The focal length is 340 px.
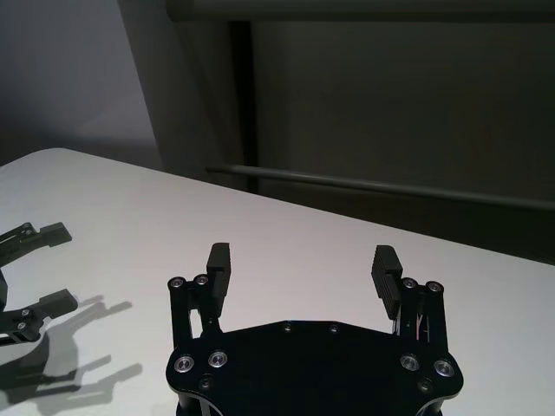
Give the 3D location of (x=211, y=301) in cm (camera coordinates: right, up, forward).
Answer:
(-2.8, -3.7, 14.0)

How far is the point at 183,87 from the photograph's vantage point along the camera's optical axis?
701 millimetres

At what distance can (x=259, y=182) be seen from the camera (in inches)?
42.27

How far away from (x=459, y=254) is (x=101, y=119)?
25.67 inches

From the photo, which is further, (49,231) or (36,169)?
(36,169)

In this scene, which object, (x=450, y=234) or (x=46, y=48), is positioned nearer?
(x=46, y=48)

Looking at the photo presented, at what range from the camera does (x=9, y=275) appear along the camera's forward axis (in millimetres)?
408

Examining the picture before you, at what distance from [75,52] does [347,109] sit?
0.587 m

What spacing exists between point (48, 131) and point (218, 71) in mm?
401

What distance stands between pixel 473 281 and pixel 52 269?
49.0 centimetres

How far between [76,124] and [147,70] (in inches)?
8.57

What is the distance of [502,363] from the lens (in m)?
0.298

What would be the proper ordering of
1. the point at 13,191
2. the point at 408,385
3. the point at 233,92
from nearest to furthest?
the point at 408,385, the point at 13,191, the point at 233,92

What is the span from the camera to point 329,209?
1020mm

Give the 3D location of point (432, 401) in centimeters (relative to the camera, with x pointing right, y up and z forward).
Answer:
(4.4, -5.4, 9.7)

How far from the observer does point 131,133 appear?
0.647 m

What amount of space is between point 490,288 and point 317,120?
24.97 inches

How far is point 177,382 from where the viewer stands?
0.098 m

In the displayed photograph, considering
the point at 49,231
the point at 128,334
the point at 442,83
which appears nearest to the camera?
the point at 49,231

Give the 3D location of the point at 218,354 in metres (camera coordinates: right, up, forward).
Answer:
(-0.019, -0.044, 0.106)

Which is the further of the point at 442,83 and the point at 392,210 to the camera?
the point at 392,210

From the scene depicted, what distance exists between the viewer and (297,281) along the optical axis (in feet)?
1.260

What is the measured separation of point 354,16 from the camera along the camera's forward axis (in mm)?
556
